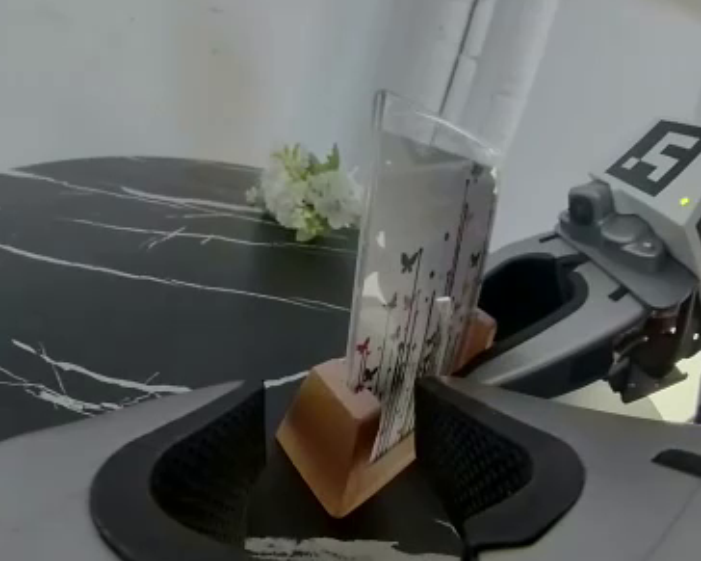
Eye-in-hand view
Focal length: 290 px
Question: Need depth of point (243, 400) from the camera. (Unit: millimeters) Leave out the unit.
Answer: 76

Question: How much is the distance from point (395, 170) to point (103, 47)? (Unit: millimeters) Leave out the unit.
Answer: 506

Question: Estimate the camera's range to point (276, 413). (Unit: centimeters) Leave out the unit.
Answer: 13.3

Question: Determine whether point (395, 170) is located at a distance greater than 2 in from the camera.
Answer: yes

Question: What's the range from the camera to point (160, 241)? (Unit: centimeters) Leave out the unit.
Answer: 22.0

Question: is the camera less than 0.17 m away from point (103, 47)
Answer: no

